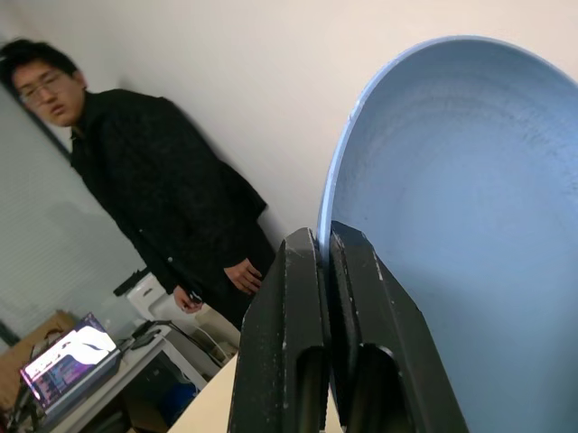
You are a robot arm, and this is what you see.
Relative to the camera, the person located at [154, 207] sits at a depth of 101.0 centimetres.
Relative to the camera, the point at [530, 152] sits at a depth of 16.6 centimetres.
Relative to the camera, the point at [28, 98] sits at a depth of 99.5 centimetres.
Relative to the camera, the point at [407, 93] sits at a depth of 13.1 centimetres.
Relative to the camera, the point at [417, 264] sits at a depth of 13.0 centimetres.
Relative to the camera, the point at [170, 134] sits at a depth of 98.2 centimetres.
